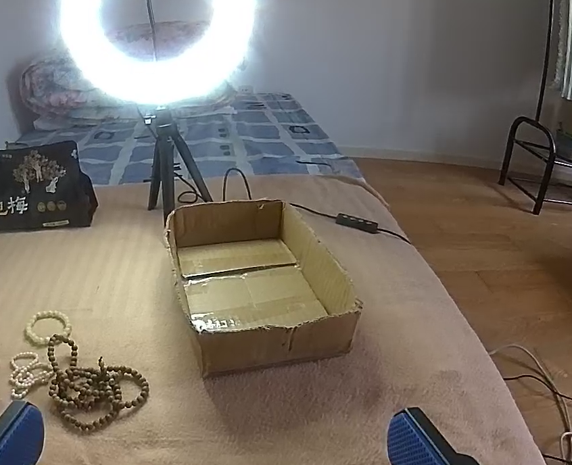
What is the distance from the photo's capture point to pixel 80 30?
0.482m

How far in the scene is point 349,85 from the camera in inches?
72.92

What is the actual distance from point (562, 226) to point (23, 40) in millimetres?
2309

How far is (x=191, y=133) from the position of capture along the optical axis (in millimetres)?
1145

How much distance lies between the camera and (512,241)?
1414 mm

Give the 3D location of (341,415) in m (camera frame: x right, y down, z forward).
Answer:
(0.056, 0.165, 0.354)

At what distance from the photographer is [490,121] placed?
2022mm

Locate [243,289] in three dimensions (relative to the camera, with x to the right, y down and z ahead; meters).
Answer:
(-0.051, 0.070, 0.502)

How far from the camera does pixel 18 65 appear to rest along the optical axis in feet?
3.766

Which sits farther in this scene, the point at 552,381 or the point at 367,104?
the point at 367,104

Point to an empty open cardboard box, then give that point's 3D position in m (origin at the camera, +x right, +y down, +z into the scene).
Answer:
(263, 280), at (-0.028, 0.061, 0.521)

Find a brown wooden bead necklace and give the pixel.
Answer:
(94, 385)

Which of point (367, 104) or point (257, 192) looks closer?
point (257, 192)

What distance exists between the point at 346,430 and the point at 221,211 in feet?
1.133

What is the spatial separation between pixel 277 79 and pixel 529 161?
1.476 metres

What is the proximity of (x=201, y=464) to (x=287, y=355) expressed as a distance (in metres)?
0.135

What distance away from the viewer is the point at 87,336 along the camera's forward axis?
0.410 metres

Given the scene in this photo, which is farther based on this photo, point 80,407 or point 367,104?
point 367,104

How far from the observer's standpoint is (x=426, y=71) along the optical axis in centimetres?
186.2
